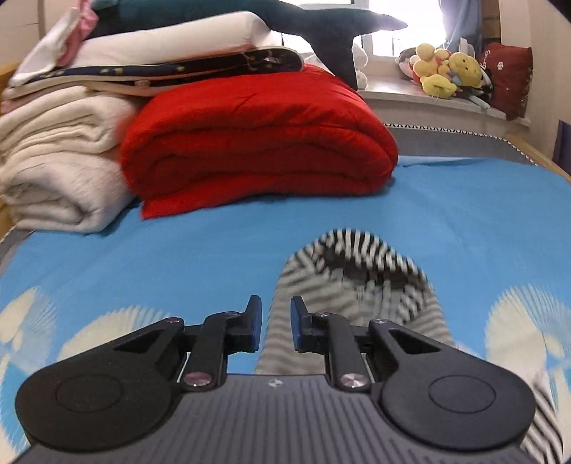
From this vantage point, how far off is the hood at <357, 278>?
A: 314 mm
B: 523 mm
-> A
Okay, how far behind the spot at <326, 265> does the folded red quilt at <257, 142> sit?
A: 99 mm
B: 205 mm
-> A
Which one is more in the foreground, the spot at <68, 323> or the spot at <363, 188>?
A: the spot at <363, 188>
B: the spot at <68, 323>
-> B
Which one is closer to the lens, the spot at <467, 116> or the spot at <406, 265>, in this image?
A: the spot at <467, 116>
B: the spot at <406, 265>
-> B
